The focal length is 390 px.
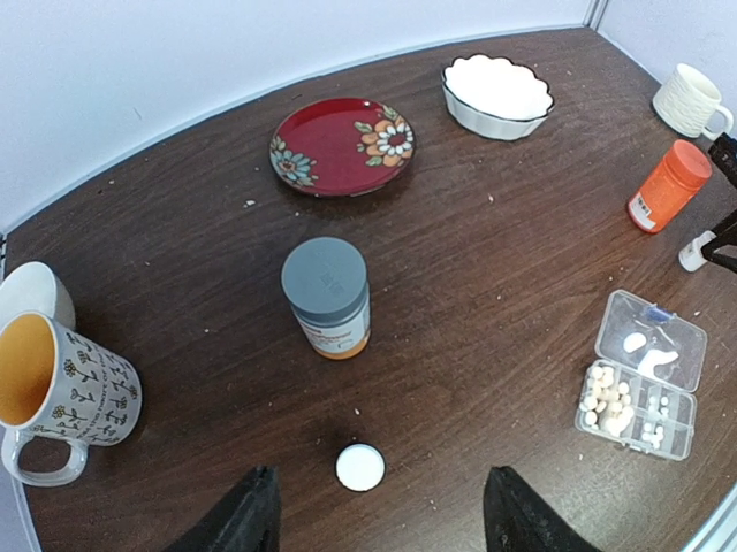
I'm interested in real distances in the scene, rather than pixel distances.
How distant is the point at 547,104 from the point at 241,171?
0.370 meters

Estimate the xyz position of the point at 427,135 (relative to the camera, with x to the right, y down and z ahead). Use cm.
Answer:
(5.6, -17.9, 43.0)

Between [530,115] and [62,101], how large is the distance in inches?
22.99

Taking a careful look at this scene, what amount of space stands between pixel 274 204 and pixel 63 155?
0.331 m

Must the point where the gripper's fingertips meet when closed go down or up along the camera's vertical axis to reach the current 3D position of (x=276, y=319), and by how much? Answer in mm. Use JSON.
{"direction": "up", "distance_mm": 25}

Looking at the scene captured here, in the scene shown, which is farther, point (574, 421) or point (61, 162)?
point (61, 162)

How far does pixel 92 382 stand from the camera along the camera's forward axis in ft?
0.736

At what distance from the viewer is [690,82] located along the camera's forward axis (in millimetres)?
427

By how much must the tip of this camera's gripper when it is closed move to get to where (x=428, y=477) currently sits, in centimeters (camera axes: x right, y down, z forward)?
(3.7, 9.6, 18.4)

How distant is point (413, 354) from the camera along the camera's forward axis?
319mm

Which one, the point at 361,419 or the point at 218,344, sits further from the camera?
the point at 218,344

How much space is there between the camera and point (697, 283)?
13.79 inches

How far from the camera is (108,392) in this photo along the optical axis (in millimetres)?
243

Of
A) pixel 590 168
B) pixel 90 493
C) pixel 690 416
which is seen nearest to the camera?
pixel 90 493

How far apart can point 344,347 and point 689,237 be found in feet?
1.435

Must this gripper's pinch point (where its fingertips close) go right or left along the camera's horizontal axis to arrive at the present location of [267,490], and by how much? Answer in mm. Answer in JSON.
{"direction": "left", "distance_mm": 29}

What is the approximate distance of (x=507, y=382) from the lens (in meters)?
0.309

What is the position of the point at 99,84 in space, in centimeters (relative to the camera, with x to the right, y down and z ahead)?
(-34.3, -24.9, 34.4)

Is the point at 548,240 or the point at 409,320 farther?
the point at 548,240

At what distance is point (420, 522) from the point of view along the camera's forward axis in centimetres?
26.1

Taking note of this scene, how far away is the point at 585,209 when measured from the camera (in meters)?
0.387

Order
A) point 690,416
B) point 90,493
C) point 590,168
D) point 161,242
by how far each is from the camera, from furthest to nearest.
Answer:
point 590,168, point 161,242, point 690,416, point 90,493

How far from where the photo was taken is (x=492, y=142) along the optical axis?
0.427 meters

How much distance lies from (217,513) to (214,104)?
531mm

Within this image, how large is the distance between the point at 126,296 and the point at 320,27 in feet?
1.366

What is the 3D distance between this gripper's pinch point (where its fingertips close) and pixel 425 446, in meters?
0.210

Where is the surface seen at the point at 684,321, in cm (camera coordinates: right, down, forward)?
(31.2, 3.4, 31.2)
